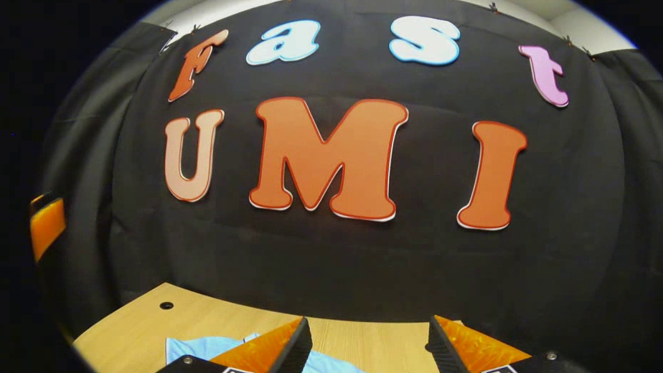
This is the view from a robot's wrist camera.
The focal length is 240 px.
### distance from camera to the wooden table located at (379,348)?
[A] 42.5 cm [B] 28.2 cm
A

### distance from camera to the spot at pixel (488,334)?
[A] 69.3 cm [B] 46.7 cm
B

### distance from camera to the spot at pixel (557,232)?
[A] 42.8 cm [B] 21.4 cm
A

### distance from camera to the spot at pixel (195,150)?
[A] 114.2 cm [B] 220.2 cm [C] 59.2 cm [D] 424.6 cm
C

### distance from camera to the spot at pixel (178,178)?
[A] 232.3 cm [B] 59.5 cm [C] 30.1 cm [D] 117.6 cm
B

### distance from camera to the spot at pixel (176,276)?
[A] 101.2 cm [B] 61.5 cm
B

